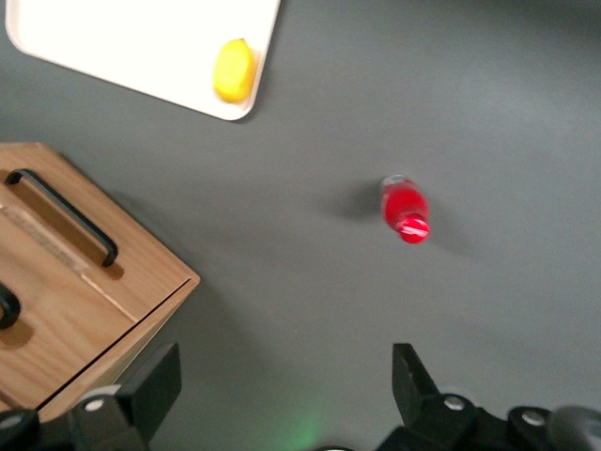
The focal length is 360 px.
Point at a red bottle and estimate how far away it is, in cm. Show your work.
Pixel: (406, 209)
Opposite edges: (381, 209), (429, 209)
Size in pixels = 429 - 381 = 48 px
Real size ≈ 5.4 cm
Distance = focal length · real size / size in pixels = 360 · 5.4 / 48 = 40.5 cm
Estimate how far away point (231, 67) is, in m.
0.465
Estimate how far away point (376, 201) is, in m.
0.536
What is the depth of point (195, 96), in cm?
52.4
